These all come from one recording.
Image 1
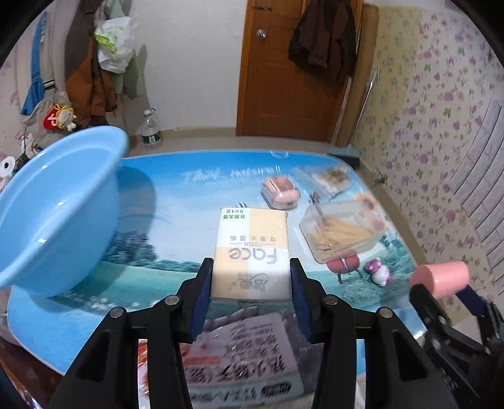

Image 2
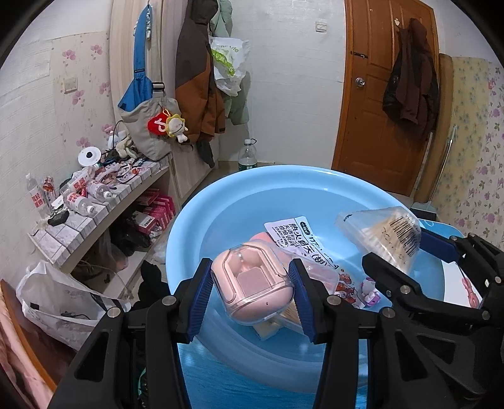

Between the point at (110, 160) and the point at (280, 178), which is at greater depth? point at (110, 160)
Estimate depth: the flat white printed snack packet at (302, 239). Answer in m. 0.245
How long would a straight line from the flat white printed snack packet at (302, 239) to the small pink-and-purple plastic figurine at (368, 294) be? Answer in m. 0.111
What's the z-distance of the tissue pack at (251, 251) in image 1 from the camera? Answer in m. 0.113
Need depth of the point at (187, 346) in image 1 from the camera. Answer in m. 0.120
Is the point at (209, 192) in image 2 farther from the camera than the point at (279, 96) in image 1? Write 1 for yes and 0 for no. 0
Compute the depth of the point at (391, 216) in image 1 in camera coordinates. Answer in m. 1.100
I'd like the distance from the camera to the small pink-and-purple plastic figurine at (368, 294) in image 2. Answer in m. 0.170
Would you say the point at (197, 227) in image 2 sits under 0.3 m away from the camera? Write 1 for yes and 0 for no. 1
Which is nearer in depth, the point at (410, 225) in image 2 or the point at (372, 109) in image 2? point at (410, 225) in image 2
